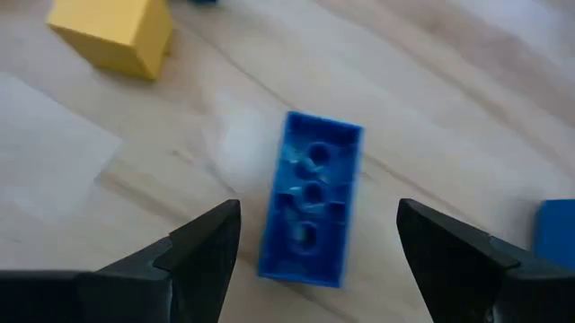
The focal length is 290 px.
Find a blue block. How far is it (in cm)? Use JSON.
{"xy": [302, 254], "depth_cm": 11.7}
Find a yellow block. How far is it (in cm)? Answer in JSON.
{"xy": [117, 30], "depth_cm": 10.4}
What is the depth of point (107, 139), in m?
0.126
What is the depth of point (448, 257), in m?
0.077
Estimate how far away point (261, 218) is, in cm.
13.0
